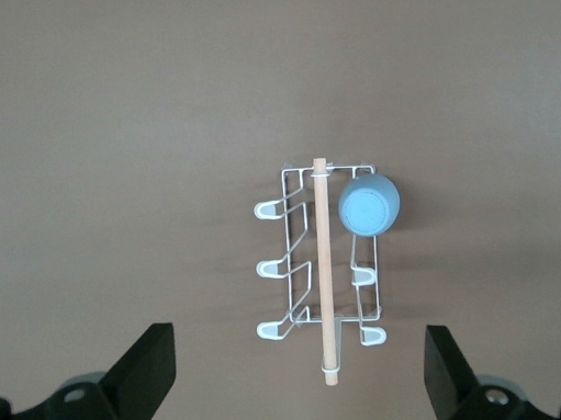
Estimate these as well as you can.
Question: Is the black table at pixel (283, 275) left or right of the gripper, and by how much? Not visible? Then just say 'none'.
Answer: none

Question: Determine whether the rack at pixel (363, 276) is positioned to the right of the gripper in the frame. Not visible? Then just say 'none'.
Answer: yes

